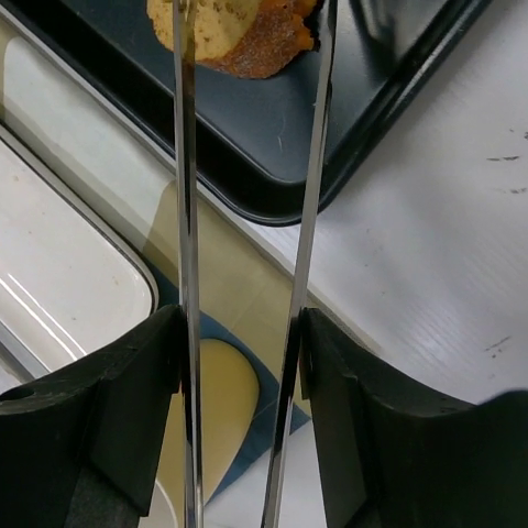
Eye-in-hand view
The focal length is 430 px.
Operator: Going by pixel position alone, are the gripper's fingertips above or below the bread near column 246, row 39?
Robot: below
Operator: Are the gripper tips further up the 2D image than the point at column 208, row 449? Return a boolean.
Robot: true
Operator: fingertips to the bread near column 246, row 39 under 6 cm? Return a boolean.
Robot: false
